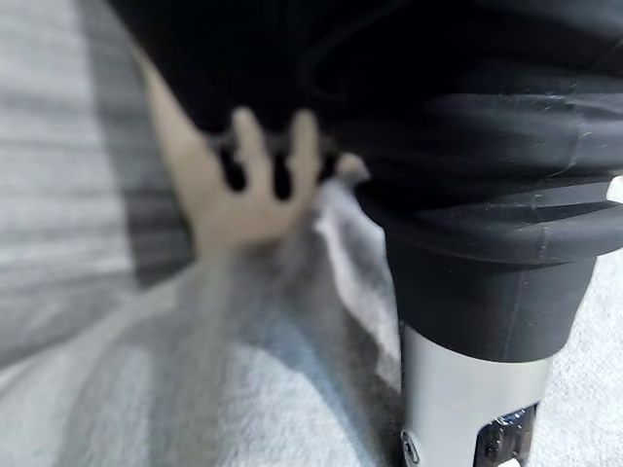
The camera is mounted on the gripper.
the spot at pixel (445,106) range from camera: 2.4 inches
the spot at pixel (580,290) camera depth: 2.8 inches
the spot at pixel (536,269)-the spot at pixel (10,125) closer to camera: the spot at pixel (536,269)
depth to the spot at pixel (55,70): 14.6 inches
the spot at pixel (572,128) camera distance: 2.2 inches
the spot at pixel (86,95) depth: 15.3 inches
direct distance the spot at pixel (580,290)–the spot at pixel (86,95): 20.5 inches
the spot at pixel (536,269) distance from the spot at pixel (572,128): 1.1 inches
